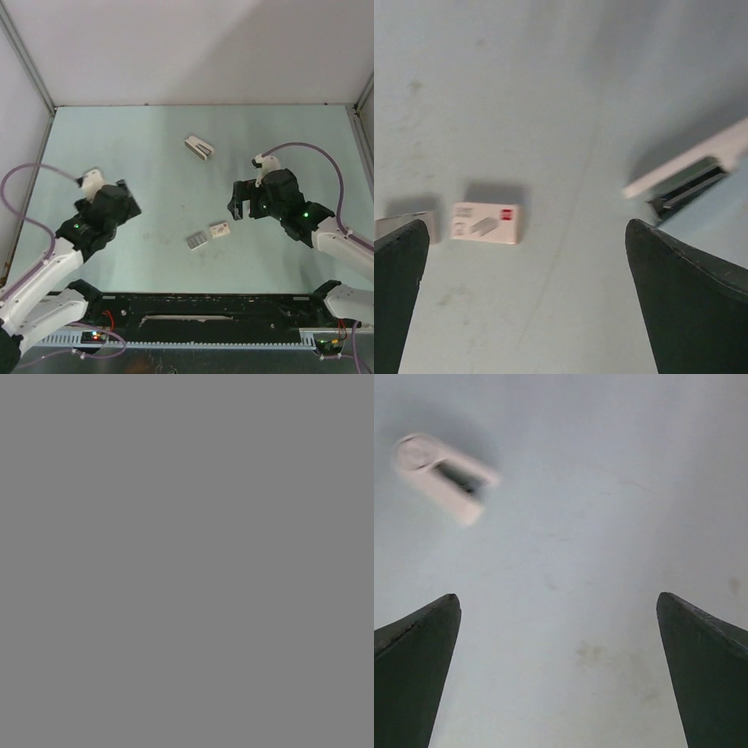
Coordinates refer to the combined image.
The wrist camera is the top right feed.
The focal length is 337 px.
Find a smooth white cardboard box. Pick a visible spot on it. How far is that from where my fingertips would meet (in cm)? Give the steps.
Where the fingertips would meet: at (524, 228), depth ≈ 14.9 cm
Smooth white cardboard box: at (485, 223), depth ≈ 26.7 cm
Forward = object depth − fingertip depth = 26.7 − 14.9 = 11.8 cm
Right of the fingertips ≈ -3.2 cm
Down from the fingertips ≈ 1.0 cm
Total distance = √(forward² + right² + down²) = √(11.8² + (-3.2)² + 1.0²) = 12.3 cm
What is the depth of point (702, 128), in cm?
23.9
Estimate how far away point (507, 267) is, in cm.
27.5
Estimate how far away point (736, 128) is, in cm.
20.9
